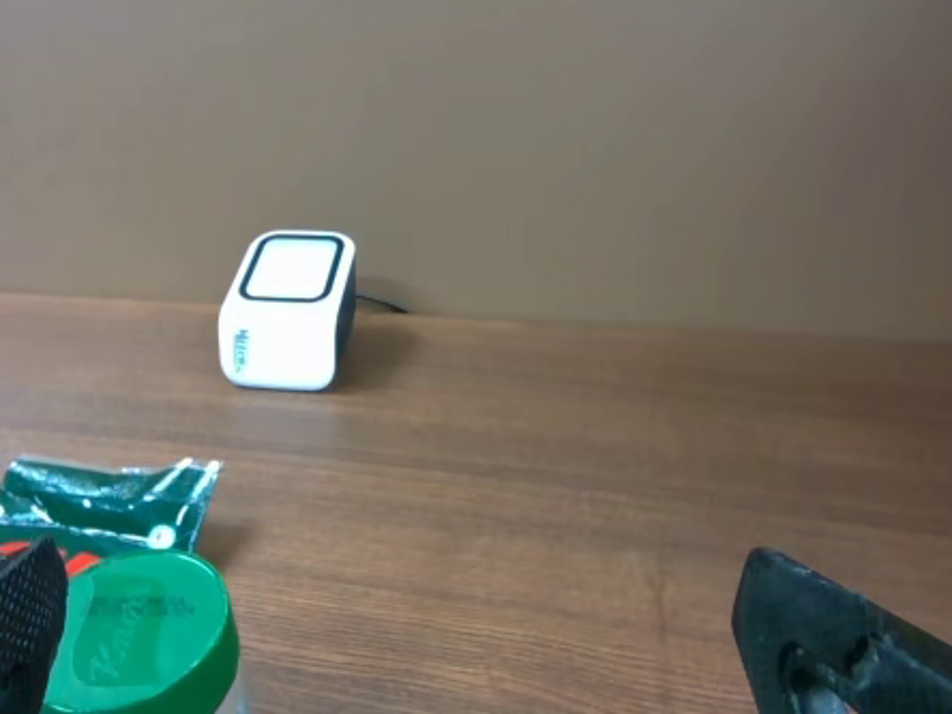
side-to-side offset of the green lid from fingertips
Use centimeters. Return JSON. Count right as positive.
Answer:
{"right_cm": -7.9}
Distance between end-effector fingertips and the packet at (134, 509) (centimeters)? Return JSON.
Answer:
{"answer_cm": 31.1}
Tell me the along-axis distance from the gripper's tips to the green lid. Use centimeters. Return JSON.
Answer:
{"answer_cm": 8.0}
